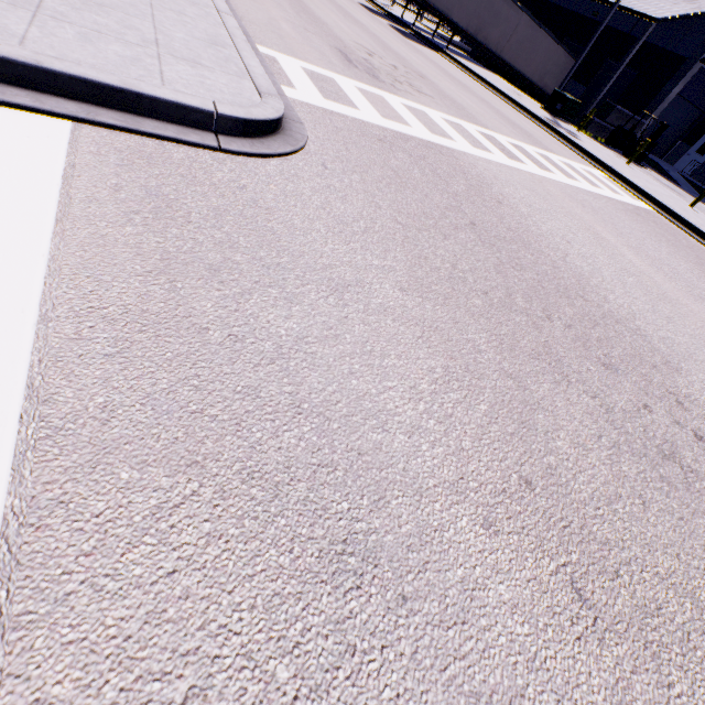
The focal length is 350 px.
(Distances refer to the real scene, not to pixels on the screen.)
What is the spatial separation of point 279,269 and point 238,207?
3.10ft

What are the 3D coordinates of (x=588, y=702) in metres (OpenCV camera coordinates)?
(1.23, 1.82, 1.83)

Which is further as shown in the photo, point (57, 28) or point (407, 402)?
point (57, 28)

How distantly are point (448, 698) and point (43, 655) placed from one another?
1681 millimetres

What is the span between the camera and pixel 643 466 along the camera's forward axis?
3.24 meters

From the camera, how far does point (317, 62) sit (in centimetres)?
888

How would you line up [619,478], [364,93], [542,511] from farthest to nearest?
[364,93] → [619,478] → [542,511]

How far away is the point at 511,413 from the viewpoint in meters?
3.05

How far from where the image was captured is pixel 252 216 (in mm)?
3535

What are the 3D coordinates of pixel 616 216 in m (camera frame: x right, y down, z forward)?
(7.53, -3.88, 10.05)

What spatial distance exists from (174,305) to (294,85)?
21.6 feet

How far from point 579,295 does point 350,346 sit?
429 centimetres

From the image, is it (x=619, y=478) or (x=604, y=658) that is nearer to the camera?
(x=604, y=658)

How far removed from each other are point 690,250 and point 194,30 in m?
14.1

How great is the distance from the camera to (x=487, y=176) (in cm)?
775

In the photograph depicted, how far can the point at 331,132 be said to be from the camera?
592 centimetres

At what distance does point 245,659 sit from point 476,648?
3.79ft

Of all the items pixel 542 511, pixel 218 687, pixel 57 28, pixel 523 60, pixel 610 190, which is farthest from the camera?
pixel 523 60

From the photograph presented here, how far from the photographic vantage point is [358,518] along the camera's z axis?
2.00m

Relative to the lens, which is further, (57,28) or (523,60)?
(523,60)

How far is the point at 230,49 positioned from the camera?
598cm

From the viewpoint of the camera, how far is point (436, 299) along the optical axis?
3.79 m

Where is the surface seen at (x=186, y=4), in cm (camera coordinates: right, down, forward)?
(-319, -668, 678)
